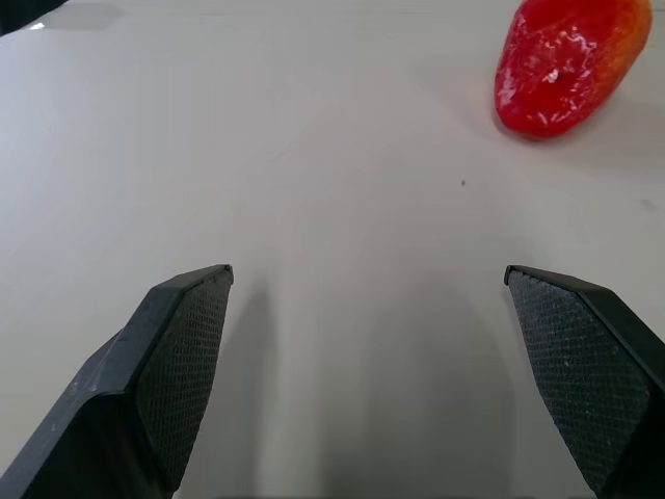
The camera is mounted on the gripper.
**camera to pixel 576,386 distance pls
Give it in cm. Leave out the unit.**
7.2

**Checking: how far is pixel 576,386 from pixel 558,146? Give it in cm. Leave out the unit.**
11.8

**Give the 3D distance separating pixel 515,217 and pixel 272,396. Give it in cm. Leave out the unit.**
9.2

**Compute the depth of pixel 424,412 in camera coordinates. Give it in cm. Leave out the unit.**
9.6

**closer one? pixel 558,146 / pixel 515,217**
pixel 515,217

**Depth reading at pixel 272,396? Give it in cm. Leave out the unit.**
9.9

